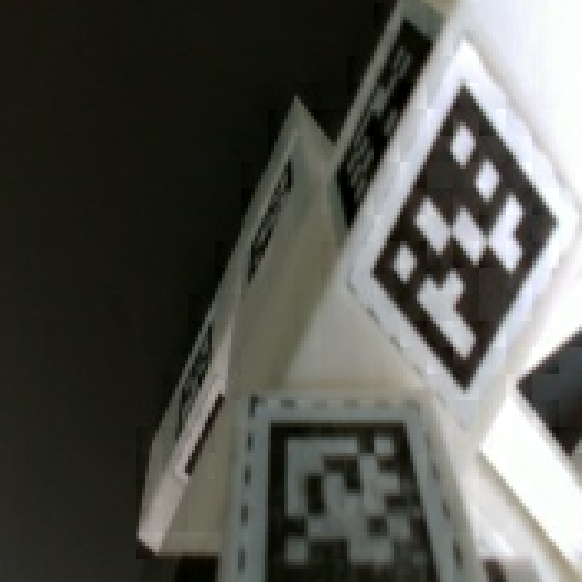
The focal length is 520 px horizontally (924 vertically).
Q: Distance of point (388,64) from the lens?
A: 88 millimetres.
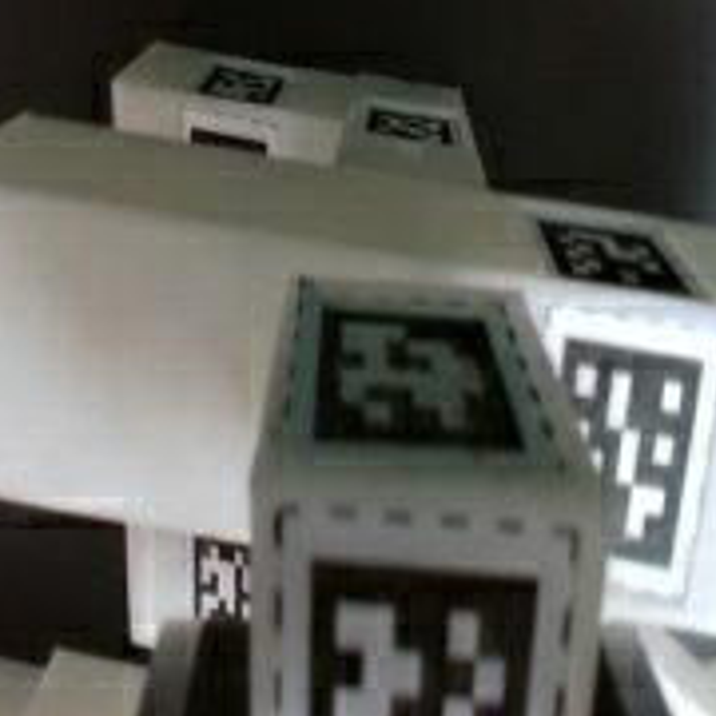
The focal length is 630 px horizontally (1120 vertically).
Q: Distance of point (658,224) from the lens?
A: 105 millimetres.
